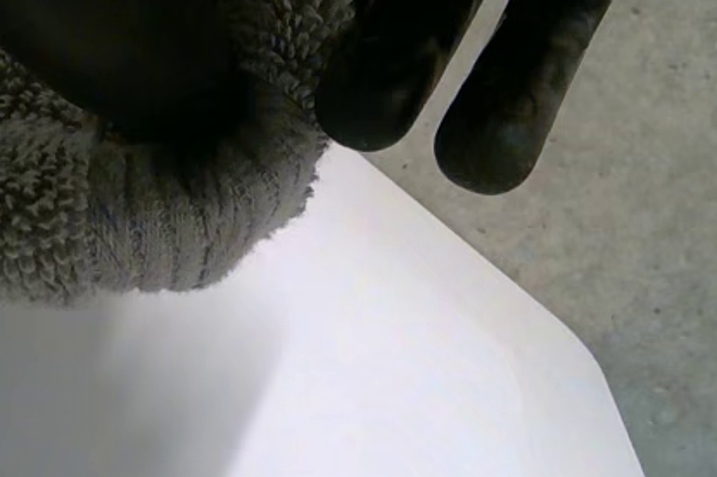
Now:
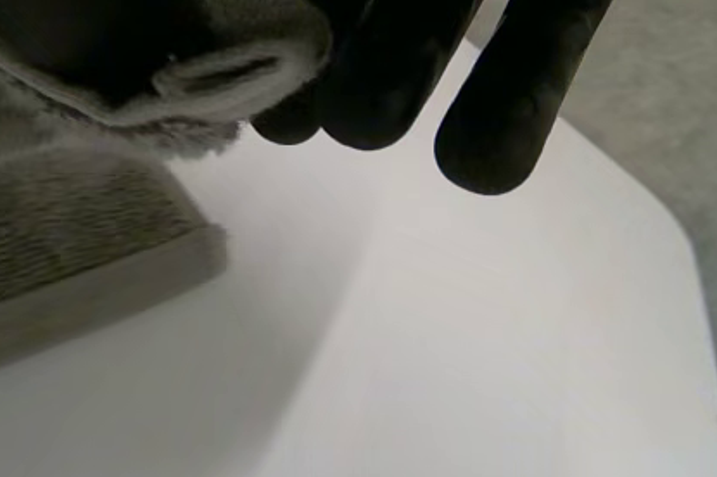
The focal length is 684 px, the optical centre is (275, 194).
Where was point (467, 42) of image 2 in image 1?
[399, 188]
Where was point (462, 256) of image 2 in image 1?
[438, 368]
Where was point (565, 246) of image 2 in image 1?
[510, 363]
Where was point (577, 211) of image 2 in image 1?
[512, 334]
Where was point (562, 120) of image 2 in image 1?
[482, 257]
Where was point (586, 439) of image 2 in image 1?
out of view
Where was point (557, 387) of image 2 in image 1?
out of view
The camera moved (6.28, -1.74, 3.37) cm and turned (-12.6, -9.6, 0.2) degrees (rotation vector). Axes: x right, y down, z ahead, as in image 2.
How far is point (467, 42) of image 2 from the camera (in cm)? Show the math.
Match in image 1: (399, 188)
Lens distortion: small
With the camera's turn undone = (399, 188) rotated by (12.6, 9.6, -0.2) degrees = (528, 30)
Shift in x = 528 − 467 = 61 px
Pixels from centre = 528 − 275 = 253 px
Depth = (focal length × move right − pixels from centre × move ahead) ÷ shift = (684 × 6.28 − 253 × 3.37) ÷ 61 = (4295.52 − 852.61) ÷ 61 = 3442.91 ÷ 61 = 56.4 cm
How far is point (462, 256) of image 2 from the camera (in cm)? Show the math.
Match in image 1: (438, 368)
Lens distortion: small
With the camera's turn undone = (438, 368) rotated by (12.6, 9.6, -0.2) degrees = (559, 218)
Shift in x = 559 − 462 = 97 px
Pixels from centre = 559 − 275 = 284 px
Depth = (focal length × move right − pixels from centre × move ahead) ÷ shift = (684 × 6.28 − 284 × 3.37) ÷ 97 = (4295.52 − 957.08) ÷ 97 = 3338.44 ÷ 97 = 34.4 cm
